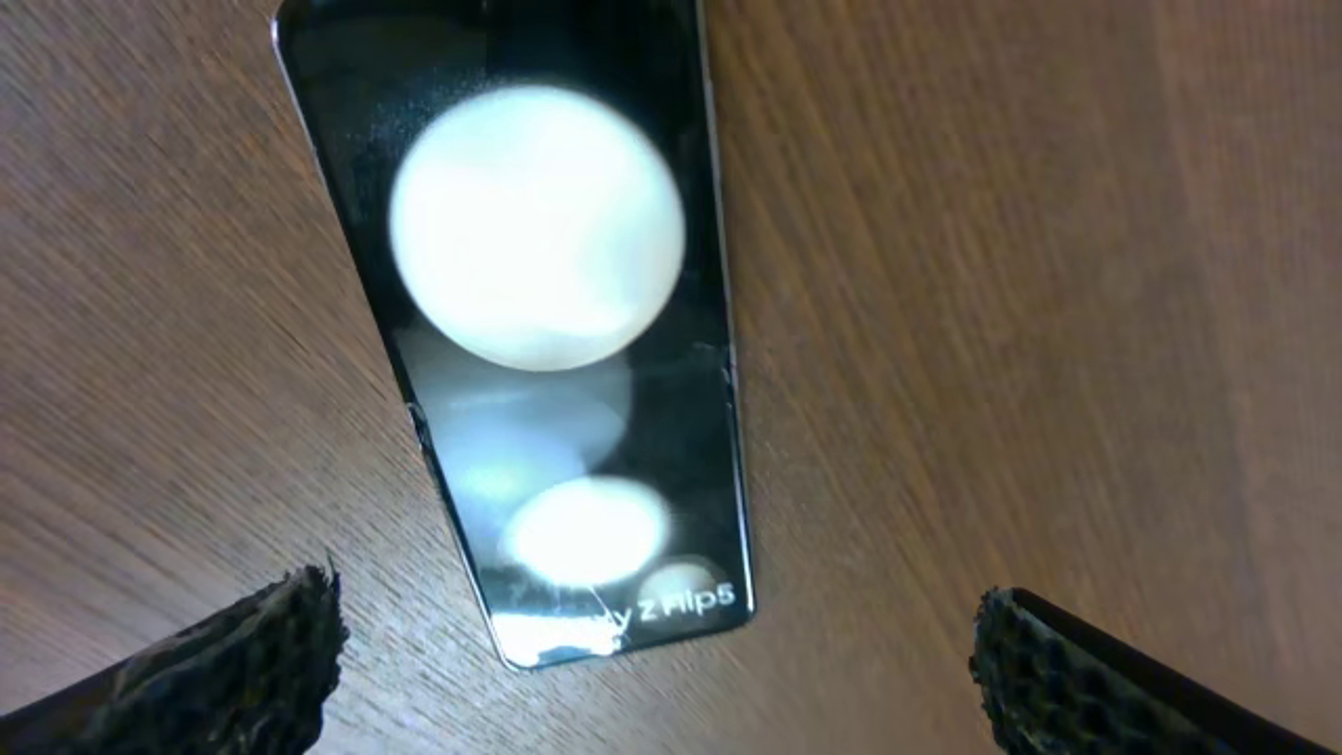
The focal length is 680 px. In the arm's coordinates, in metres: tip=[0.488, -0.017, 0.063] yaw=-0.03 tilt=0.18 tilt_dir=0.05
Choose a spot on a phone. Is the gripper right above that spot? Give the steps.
Phone: at (583, 447)
Spot straight below the gripper: (618, 404)
Gap right in the image ≈ -0.009 m
Gap up in the image ≈ -0.011 m
Image right, in the arm's axes = (cos(yaw), sin(yaw)) = (cos(-0.03), sin(-0.03)) = (1.000, -0.030)
Image up, in the arm's axes = (-sin(yaw), cos(yaw)) = (0.030, 1.000)
Move = gap right × image right + gap up × image up = -0.009 × (1.000, -0.030) + (-0.011) × (0.030, 1.000) = (-0.009, -0.011) m
Target = tip + move = (0.488, -0.017) + (-0.009, -0.011) = (0.479, -0.028) m
Distance to move = √((-0.009)² + (-0.011)²) = 0.014 m
Lined up (within 0.02 m)? 0.014 < 0.02, so yes
